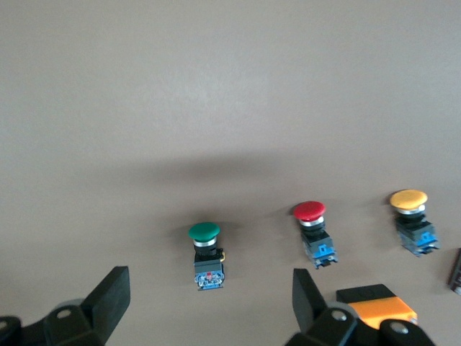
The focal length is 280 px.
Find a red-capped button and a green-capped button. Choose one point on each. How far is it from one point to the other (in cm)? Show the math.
Red-capped button: pixel (307, 212), depth ≈ 34.0 cm
Green-capped button: pixel (202, 232), depth ≈ 34.1 cm
Offset across the image ≈ 13.1 cm
Depth offset = 34.1 − 34.0 = 0.1 cm
Straight-line distance = √(offset across the image² + depth offset²) = √(13.1² + 0.1²) = 13.1 cm
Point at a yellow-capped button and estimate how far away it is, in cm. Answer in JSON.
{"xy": [407, 200], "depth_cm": 34.5}
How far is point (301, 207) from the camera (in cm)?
35.3
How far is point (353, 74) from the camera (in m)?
0.342
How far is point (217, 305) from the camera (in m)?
0.384
